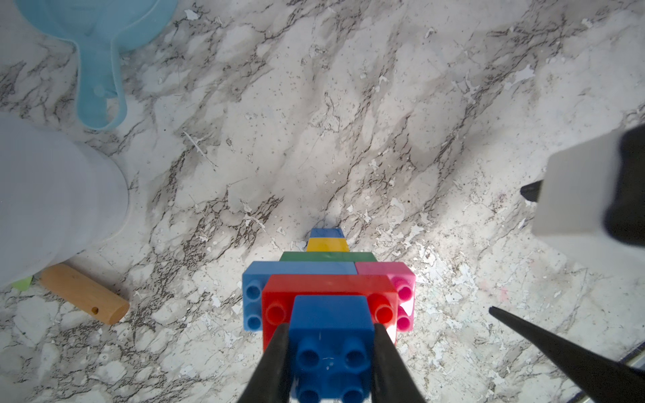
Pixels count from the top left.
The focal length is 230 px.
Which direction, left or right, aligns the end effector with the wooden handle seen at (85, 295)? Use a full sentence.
Relative to the end effector, the wooden handle seen at (85, 295) falls on the left.
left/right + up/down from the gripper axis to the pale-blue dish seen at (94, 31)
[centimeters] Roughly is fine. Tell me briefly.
The gripper should go 21 cm left and 13 cm up.
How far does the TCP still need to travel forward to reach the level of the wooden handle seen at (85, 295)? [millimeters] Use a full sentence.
For the fingertips to be even with the wooden handle seen at (85, 295), the arm must advance 93 mm.
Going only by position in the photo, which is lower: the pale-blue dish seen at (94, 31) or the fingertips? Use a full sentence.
The fingertips are lower in the photo.
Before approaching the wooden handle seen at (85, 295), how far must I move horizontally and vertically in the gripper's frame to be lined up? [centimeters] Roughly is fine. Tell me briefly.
It's 23 cm left and 8 cm down.
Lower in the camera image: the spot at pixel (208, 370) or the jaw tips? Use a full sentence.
In the camera image, the spot at pixel (208, 370) appears lower than the jaw tips.
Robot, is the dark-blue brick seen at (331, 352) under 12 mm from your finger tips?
No.
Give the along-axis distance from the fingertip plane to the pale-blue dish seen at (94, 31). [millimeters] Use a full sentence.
Ignoring sideways offset, the pale-blue dish seen at (94, 31) is ahead of the fingertips along the approach axis by 185 mm.
